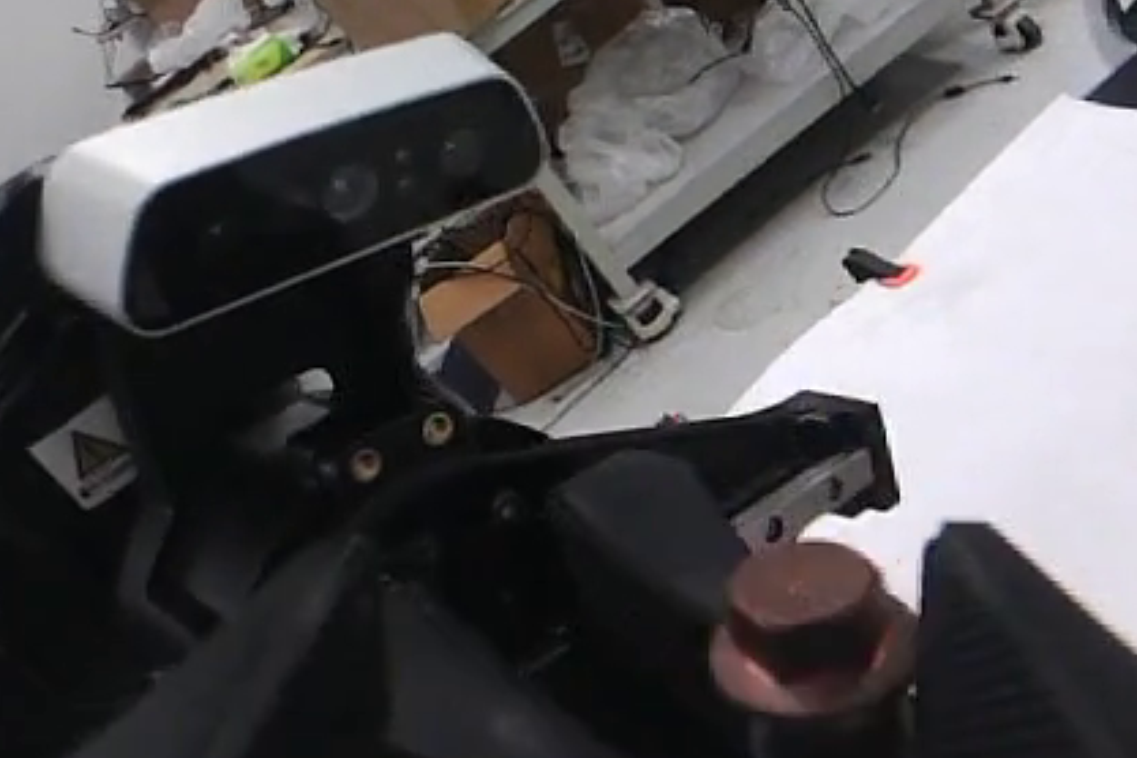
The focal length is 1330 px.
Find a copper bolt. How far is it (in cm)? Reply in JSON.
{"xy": [813, 644], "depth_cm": 12.2}
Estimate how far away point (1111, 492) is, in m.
0.570
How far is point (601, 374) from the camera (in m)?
3.028
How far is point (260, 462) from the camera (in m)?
0.229
